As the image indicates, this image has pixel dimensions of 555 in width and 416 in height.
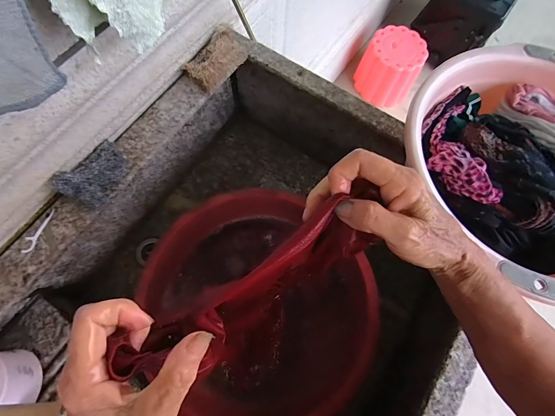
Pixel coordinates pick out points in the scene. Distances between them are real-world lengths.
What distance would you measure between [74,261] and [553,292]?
2.190ft

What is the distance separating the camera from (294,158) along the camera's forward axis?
71.4 cm

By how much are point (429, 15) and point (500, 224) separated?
128.8cm

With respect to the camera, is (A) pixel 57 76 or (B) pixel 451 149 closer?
(A) pixel 57 76

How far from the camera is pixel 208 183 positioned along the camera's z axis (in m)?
0.70

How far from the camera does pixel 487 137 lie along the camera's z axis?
1.268 ft

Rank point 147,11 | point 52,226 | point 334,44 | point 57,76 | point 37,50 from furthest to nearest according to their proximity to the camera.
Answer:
point 334,44 > point 52,226 > point 147,11 > point 57,76 > point 37,50

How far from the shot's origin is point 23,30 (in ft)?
0.82

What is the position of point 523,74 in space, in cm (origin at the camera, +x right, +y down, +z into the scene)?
(33.6, -18.2, 43.5)

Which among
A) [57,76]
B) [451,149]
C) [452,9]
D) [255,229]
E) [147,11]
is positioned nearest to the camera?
[57,76]

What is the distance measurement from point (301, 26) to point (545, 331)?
2.663 ft

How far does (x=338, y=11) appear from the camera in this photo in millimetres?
989

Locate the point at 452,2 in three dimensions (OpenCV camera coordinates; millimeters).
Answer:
(682, -802, 1240)

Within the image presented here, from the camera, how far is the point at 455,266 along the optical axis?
24.3cm

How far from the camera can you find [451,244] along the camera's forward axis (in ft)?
0.76

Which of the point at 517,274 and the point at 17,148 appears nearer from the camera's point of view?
the point at 517,274

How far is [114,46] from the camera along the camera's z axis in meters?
0.40

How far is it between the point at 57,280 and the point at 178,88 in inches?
15.19

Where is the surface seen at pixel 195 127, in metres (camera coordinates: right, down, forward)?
(-0.167, -0.163, 0.646)

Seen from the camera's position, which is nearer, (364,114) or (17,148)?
(17,148)

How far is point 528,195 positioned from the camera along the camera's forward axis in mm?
363

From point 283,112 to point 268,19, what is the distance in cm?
20.5

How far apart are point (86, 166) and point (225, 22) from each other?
1.083ft
